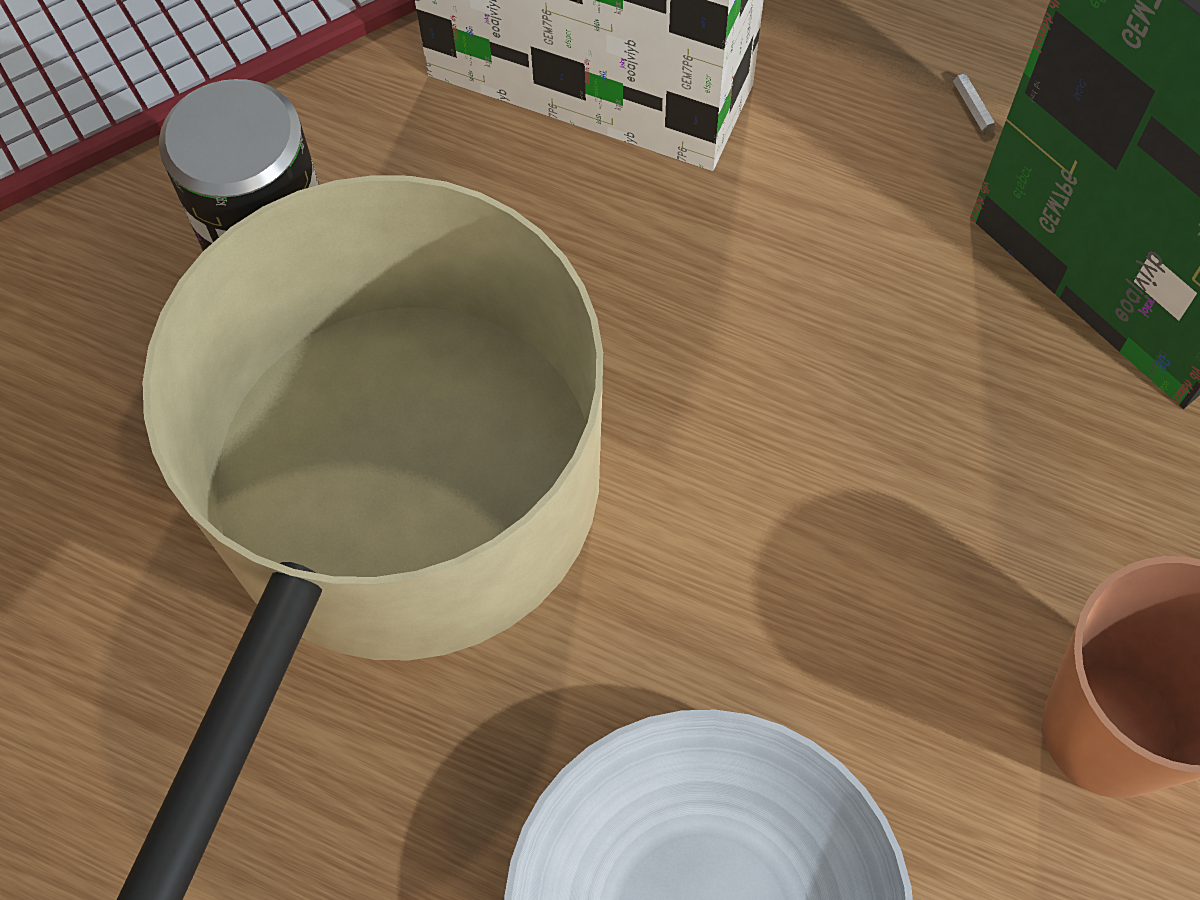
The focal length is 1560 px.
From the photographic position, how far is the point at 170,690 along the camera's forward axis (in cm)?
73.7

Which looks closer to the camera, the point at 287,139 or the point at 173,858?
the point at 173,858

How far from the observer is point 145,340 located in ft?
2.679

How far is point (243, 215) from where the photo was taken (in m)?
0.728

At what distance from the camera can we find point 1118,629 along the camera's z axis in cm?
69.6

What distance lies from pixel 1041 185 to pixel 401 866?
0.448 metres

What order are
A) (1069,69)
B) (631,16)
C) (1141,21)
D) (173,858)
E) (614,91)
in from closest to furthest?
(173,858) < (1141,21) < (1069,69) < (631,16) < (614,91)

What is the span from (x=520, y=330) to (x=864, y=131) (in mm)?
229

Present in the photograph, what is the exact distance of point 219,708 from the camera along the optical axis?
60.4cm

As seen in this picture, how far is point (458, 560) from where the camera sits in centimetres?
64.0

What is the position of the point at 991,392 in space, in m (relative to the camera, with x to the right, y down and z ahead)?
(0.200, -0.029, 0.798)

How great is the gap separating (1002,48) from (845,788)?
0.448 m

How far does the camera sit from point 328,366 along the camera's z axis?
0.804 m

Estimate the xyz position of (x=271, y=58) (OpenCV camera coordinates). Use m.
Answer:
(-0.184, -0.219, 0.875)

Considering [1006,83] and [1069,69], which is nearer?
[1069,69]

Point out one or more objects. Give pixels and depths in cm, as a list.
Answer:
- pot [367,444]: 78.5 cm

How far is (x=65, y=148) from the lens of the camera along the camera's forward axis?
851mm
